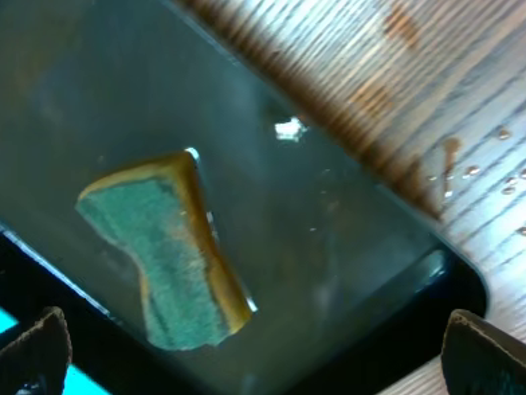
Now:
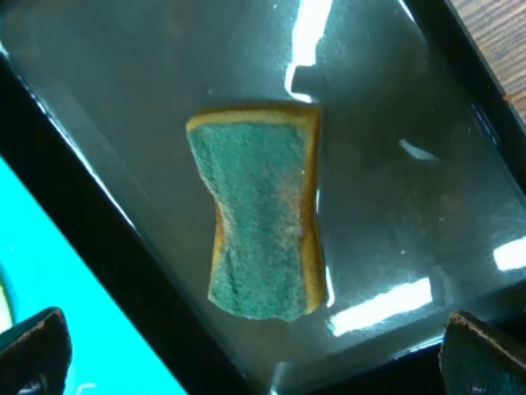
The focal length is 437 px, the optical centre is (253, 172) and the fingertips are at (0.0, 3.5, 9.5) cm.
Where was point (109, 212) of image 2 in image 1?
[54, 286]
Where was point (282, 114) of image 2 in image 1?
[150, 168]
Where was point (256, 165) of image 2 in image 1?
[139, 218]
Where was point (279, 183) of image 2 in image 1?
[167, 227]
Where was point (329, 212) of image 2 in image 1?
[231, 237]
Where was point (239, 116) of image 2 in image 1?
[115, 178]
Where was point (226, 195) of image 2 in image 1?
[131, 247]
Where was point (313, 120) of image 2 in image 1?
[180, 165]
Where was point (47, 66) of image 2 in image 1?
out of view
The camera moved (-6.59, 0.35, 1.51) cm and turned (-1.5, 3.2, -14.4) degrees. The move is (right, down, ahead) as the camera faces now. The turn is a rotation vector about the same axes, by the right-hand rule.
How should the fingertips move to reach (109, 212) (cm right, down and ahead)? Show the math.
Match in image 1: (54, 286)
Lens distortion: small
Corrected for the turn = (54, 286) rotated by (1.5, -3.2, 14.4) degrees = (4, 220)
Disparity in x = 4 - 109 = -105 px
Pixels from centre = 4 - 253 = -249 px
Depth = (focal length * move right - pixels from centre * move ahead) / disparity = (437 * (-6.59) - (-249) * 1.51) / (-105) = (-2879.83 - (-375.99)) / (-105) = -2503.84 / (-105) = 23.8 cm
Right of the camera = (x - centre x) * depth / focal length = (109 - 253) * 23.8 / 437 = -7.8 cm
Down from the camera = (y - centre y) * depth / focal length = (212 - 172) * 23.8 / 437 = 2.2 cm
From the fingertips = (right, down, depth) - fingertips = (-7.8, 2.2, 23.8) - (0.0, 3.5, 9.5) = (-7.8, -1.3, 14.3) cm
If I closed now, would that point be between the fingertips? no
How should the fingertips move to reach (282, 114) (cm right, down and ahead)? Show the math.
Match in image 1: (150, 168)
Lens distortion: small
Corrected for the turn = (150, 168) rotated by (1.5, -3.2, 14.4) degrees = (130, 128)
Disparity in x = 130 - 282 = -152 px
Pixels from centre = 130 - 253 = -123 px
Depth = (focal length * move right - pixels from centre * move ahead) / disparity = (437 * (-6.59) - (-123) * 1.51) / (-152) = (-2879.83 - (-185.73)) / (-152) = -2694.1 / (-152) = 17.7 cm
Right of the camera = (x - centre x) * depth / focal length = (282 - 253) * 17.7 / 437 = 1.2 cm
Down from the camera = (y - centre y) * depth / focal length = (114 - 172) * 17.7 / 437 = -2.3 cm
From the fingertips = (right, down, depth) - fingertips = (1.2, -2.3, 17.7) - (0.0, 3.5, 9.5) = (1.2, -5.8, 8.2) cm
If I closed now, would that point be between the fingertips? no
